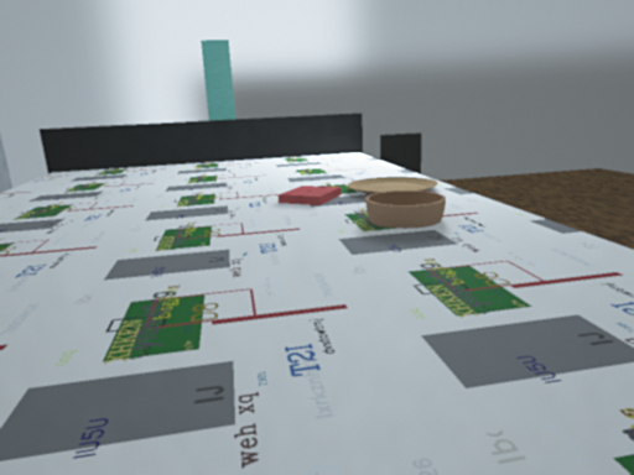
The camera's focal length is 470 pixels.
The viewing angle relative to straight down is 74°.
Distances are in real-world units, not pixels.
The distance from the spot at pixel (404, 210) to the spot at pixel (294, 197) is 0.23 m.
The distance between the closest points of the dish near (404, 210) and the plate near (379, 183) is 0.09 m.
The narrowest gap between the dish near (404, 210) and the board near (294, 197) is 0.11 m.
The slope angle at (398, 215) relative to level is 81°.
